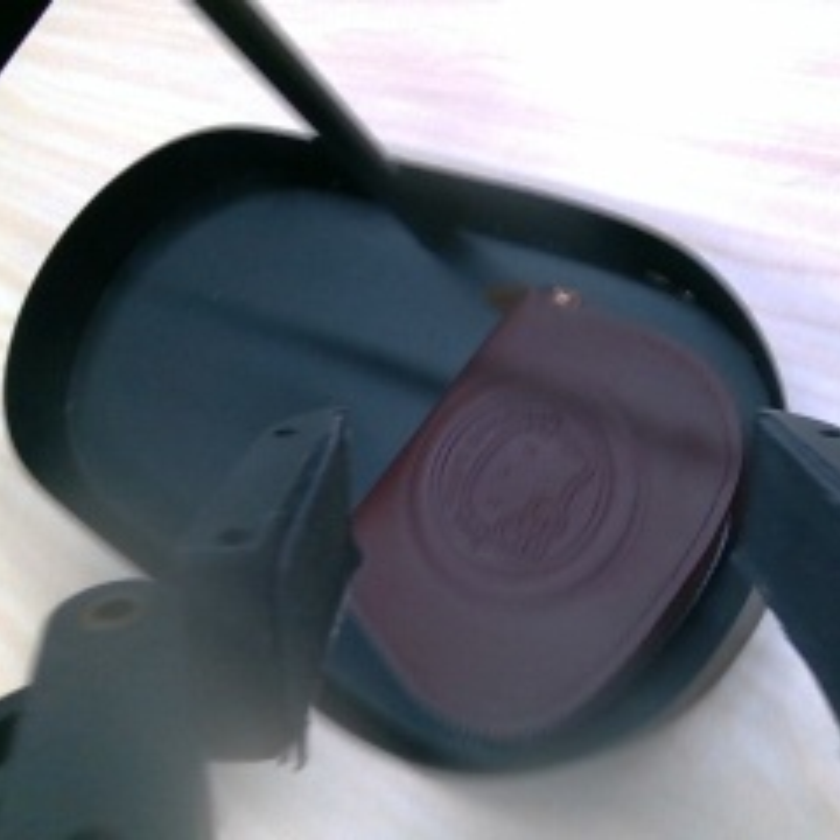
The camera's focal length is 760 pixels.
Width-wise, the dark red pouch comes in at 0.107 meters.
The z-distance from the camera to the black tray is 0.313 meters.
